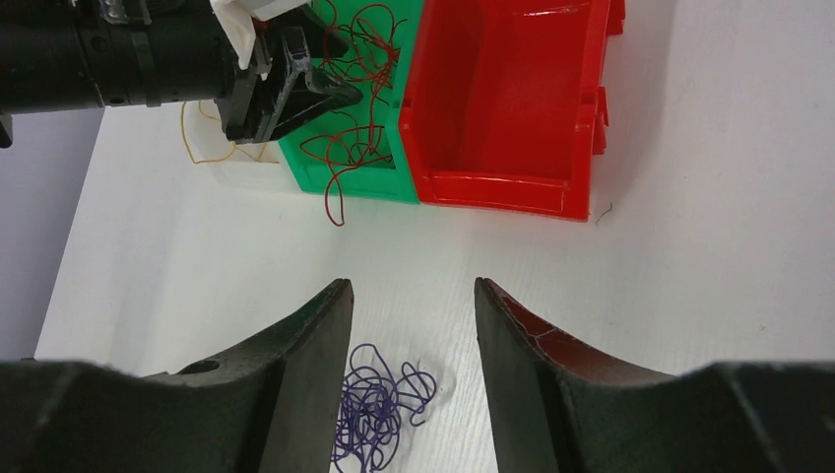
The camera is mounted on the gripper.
depth to the red bin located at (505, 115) (inches) = 12.9
the red bin left-right relation to gripper = right
